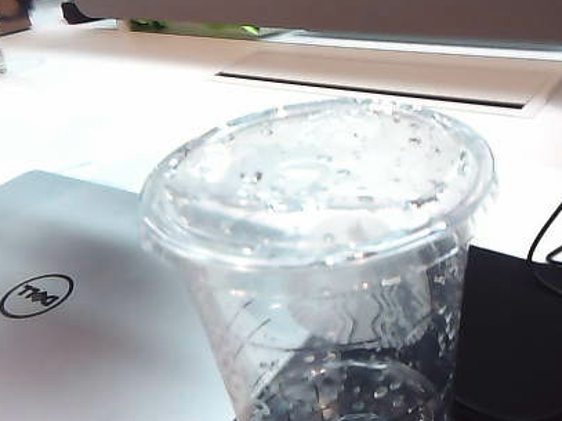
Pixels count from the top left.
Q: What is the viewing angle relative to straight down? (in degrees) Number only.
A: 60
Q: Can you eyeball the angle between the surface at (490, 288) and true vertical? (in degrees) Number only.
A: 89
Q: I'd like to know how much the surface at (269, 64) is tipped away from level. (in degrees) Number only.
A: 0
